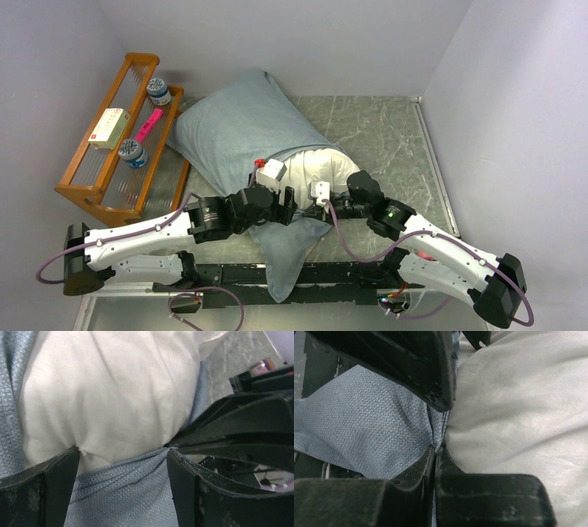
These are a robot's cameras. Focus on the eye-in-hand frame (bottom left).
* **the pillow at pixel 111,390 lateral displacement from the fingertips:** left 0.7 centimetres
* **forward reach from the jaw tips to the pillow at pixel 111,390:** 2.0 centimetres
